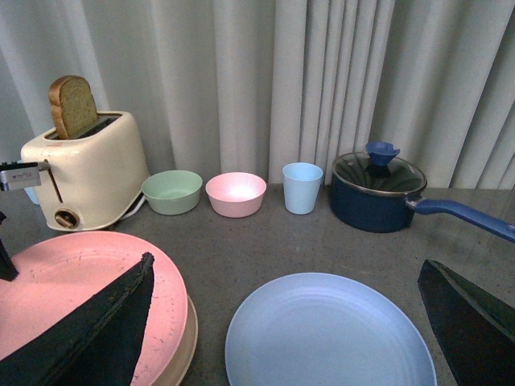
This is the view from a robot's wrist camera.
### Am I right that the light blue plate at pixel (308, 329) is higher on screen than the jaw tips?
No.

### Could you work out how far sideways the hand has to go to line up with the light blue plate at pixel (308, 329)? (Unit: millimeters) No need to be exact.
54 millimetres right.

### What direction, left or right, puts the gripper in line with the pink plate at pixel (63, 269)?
Left.

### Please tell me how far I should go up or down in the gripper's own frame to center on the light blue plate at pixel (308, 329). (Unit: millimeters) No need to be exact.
270 millimetres down.

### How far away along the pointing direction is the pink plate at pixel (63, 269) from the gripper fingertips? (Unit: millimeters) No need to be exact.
Around 229 millimetres.

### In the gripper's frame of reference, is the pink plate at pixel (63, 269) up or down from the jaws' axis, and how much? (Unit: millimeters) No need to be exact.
215 millimetres down.

